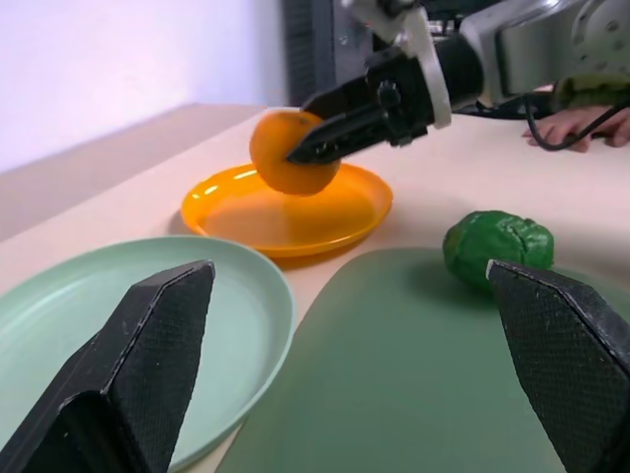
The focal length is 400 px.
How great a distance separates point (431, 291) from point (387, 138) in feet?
0.351

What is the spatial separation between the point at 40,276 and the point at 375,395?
22.5cm

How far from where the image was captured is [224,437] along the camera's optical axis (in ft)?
0.561

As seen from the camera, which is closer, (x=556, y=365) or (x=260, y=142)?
(x=556, y=365)

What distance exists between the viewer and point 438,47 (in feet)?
0.833

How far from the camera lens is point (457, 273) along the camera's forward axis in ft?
0.817

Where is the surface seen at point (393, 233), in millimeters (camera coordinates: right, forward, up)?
(66, 334, 2)

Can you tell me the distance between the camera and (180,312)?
0.080 metres

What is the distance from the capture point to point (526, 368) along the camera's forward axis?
0.084 meters

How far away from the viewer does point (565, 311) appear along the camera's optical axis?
71mm

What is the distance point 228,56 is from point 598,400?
0.986 metres

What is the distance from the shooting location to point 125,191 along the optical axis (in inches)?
17.38

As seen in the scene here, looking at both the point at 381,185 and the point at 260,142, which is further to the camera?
the point at 381,185

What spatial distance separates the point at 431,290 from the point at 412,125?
4.34 inches

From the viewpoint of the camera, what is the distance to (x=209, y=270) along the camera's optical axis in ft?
0.312

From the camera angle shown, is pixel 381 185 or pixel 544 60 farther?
pixel 381 185

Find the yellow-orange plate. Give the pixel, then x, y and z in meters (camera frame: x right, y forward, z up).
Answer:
(294,213), at (-0.018, 0.368, 0.021)

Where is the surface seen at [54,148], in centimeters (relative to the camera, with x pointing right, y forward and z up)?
(-37.6, 56.4, 12.7)
